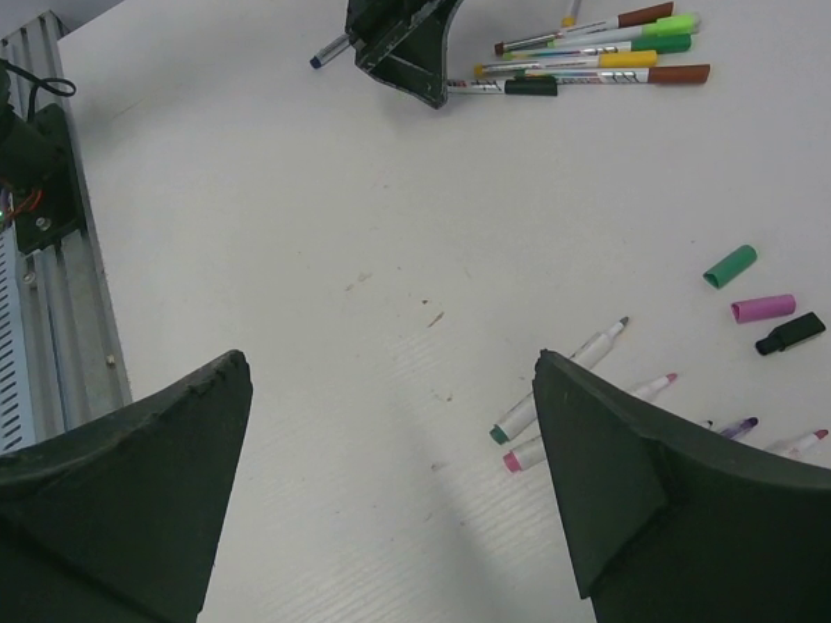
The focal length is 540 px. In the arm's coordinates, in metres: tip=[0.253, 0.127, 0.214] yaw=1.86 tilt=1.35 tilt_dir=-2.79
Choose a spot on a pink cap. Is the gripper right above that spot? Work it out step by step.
Pink cap: at (771, 306)
Spot straight below the gripper: (486, 474)
Gap right in the picture ≈ 0.172 m
Gap up in the picture ≈ 0.084 m
Picture right, in the arm's axes = (cos(yaw), sin(yaw)) = (cos(1.86), sin(1.86)) = (-0.285, 0.958)
Picture up, in the arm's axes = (-sin(yaw), cos(yaw)) = (-0.958, -0.285)
Move = gap right × picture right + gap up × picture up = 0.172 × (-0.285, 0.958) + 0.084 × (-0.958, -0.285) = (-0.129, 0.141) m
Target = tip + move = (0.253, 0.127) + (-0.129, 0.141) = (0.124, 0.268) m
Distance to move = √((-0.129)² + 0.141²) = 0.191 m
Lined up (within 0.02 m)? 0.191 ≥ 0.02, so no
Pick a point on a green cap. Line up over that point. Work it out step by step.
Green cap: at (684, 24)
Spot straight below the gripper: (486, 474)
Gap right in the picture ≈ 0.177 m
Gap up in the picture ≈ 0.322 m
Picture right, in the arm's axes = (cos(yaw), sin(yaw)) = (cos(1.86), sin(1.86)) = (-0.285, 0.958)
Picture up, in the arm's axes = (-sin(yaw), cos(yaw)) = (-0.958, -0.285)
Move = gap right × picture right + gap up × picture up = 0.177 × (-0.285, 0.958) + 0.322 × (-0.958, -0.285) = (-0.359, 0.078) m
Target = tip + move = (0.253, 0.127) + (-0.359, 0.078) = (-0.106, 0.205) m
Distance to move = √((-0.359)² + 0.078²) = 0.367 m
Lined up already (within 0.02 m)? 0.367 ≥ 0.02, so no
